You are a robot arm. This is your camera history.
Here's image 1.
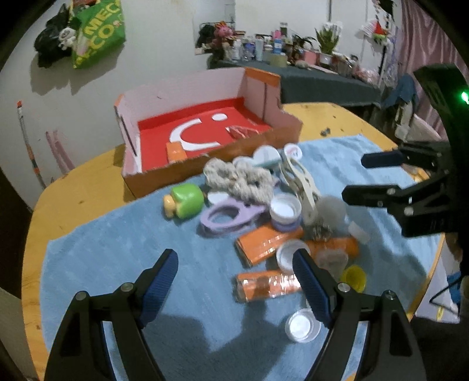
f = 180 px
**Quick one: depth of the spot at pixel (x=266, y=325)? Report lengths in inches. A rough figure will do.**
About 5 inches.

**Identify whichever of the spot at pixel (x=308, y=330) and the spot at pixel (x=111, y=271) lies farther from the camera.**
The spot at pixel (x=111, y=271).

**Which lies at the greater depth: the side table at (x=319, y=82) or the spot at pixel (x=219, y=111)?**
The side table at (x=319, y=82).

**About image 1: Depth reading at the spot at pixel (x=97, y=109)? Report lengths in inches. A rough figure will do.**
About 30 inches.

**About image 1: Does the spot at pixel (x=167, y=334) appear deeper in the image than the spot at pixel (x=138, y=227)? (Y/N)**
N.

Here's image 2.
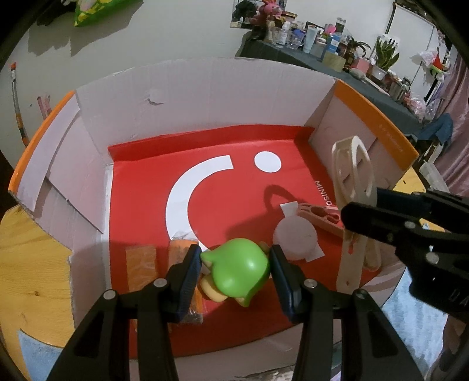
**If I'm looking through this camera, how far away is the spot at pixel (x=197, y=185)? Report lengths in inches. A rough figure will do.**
About 7 inches.

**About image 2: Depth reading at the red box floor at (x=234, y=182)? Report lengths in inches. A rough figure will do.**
About 7 inches.

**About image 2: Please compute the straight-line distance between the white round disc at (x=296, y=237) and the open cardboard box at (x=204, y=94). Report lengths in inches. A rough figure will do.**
About 6 inches.

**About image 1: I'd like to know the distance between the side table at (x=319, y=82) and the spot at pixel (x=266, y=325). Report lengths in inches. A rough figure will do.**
About 37 inches.

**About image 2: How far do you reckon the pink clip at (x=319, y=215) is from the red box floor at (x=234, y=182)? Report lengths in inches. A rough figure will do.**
About 4 inches.

